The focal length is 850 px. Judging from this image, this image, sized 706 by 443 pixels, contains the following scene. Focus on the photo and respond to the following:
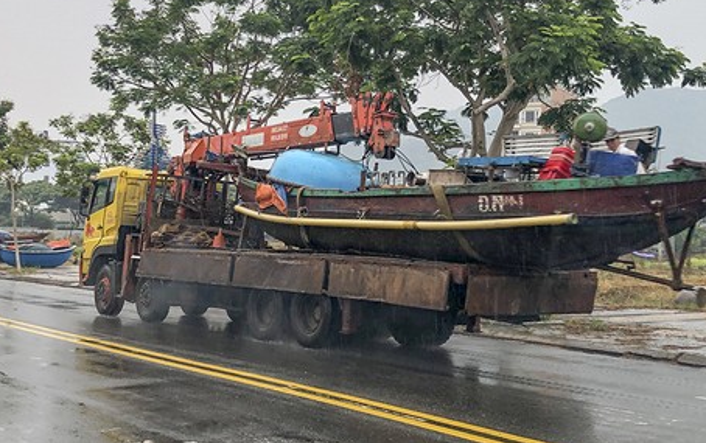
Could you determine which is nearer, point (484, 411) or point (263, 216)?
point (484, 411)

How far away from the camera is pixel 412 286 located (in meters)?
11.7

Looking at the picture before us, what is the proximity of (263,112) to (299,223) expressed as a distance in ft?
41.9

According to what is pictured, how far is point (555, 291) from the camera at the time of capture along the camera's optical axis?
1169cm

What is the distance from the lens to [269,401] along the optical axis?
8771mm

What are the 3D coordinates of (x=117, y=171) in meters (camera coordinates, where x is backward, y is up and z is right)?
(-18.80, 1.10, -5.16)

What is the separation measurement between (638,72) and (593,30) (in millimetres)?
2861

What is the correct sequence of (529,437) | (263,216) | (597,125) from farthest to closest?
1. (263,216)
2. (597,125)
3. (529,437)

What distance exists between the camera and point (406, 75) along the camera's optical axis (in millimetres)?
17562

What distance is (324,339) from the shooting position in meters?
13.3

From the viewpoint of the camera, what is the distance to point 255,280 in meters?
14.4

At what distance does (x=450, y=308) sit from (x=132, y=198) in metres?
9.49

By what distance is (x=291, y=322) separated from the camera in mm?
13959

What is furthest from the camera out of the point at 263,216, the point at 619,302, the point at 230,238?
the point at 619,302

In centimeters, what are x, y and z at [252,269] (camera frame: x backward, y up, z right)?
(-1452, -81, -169)

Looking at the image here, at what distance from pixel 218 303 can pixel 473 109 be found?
6515 millimetres

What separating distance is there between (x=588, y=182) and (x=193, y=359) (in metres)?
5.76

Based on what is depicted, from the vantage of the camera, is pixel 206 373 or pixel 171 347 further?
pixel 171 347

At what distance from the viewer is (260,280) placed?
14.3 m

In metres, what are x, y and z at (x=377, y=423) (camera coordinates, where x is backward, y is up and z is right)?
(-7.80, -1.82, 0.22)

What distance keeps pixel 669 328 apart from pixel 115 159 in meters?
21.5

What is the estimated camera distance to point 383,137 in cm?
1392

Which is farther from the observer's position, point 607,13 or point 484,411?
point 607,13
